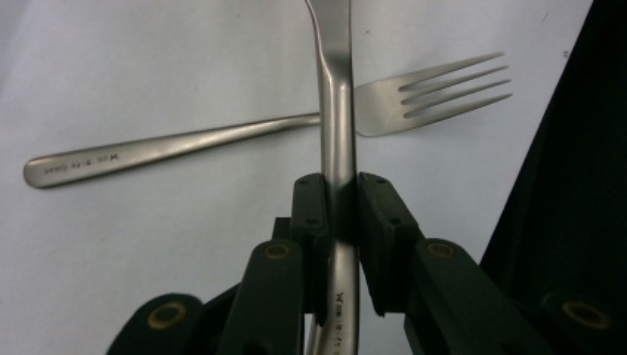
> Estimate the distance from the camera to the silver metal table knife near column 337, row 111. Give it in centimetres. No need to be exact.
9cm
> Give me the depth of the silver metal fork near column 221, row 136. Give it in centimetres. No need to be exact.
13cm
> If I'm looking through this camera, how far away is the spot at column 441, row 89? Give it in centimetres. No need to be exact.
14cm
